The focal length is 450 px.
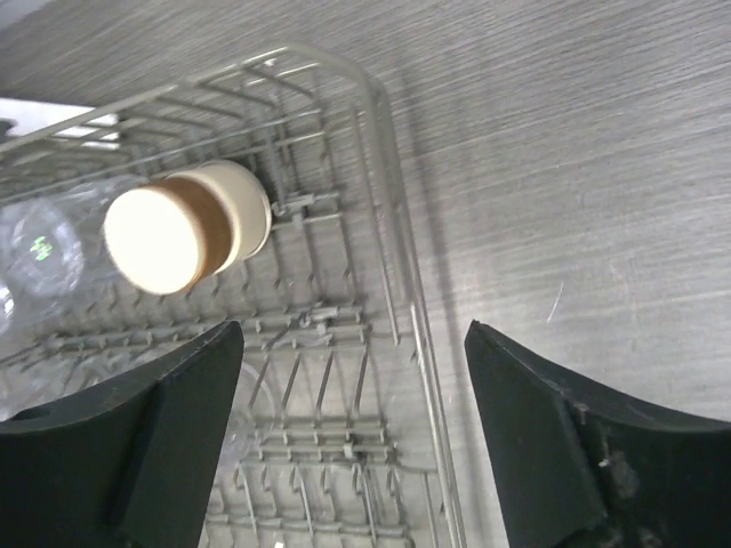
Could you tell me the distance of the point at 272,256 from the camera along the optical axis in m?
0.348

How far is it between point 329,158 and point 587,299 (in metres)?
0.199

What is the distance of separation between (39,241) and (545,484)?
32.5cm

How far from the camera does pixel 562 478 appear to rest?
0.081 metres

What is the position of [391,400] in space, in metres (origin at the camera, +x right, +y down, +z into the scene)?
(0.025, 0.094, 0.349)

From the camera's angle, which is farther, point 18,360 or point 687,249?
point 18,360

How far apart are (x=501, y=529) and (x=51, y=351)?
453 millimetres

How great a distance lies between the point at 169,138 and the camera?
355mm

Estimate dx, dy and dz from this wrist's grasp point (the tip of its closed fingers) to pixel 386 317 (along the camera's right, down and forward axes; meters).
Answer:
(0.022, 0.011, 0.185)

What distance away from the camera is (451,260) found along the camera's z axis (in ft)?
1.018

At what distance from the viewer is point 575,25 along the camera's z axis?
25.7cm

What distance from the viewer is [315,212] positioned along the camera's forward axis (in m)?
0.332

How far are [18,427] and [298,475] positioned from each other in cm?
36.6

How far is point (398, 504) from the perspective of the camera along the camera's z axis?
0.369 m

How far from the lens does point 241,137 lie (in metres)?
0.336

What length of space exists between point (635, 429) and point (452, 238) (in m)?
0.252

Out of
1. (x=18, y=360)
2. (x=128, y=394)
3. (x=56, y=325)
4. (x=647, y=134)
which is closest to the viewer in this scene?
(x=128, y=394)

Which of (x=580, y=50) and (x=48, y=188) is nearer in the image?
(x=580, y=50)

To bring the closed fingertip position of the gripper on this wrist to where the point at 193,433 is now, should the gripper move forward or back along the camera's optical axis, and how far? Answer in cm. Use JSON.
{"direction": "back", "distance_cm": 4.1}

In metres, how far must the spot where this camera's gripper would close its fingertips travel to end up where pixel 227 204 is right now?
0.171

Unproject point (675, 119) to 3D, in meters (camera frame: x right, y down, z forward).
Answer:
(0.181, -0.091, 0.253)

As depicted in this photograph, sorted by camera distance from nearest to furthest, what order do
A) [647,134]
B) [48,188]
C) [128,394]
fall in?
[128,394] → [647,134] → [48,188]

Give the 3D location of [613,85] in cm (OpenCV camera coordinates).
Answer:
(14.8, -11.3, 25.8)

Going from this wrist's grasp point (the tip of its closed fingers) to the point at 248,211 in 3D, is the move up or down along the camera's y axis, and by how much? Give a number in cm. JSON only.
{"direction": "up", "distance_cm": 6.3}

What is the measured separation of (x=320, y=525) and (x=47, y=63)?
18.22 inches

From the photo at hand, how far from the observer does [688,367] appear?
281 mm
